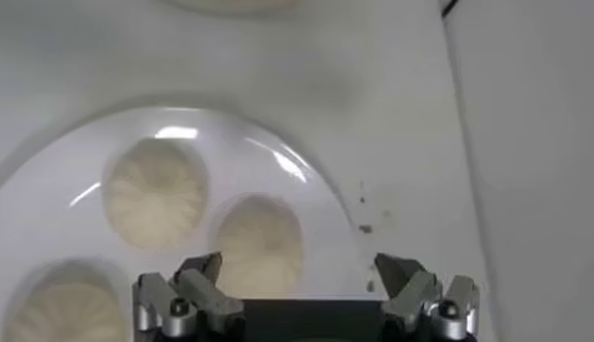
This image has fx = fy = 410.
The z-distance from the camera to the point at column 289, row 143 is 40.1cm.
The z-distance from the camera to the steamed baozi at column 155, row 192 is 33.6cm.
The z-distance from the camera to the point at column 62, row 16 is 34.3cm.
The z-distance from the camera to the point at column 67, row 219 is 30.5cm.
The z-distance from the camera to the point at column 31, row 103 is 32.0cm.
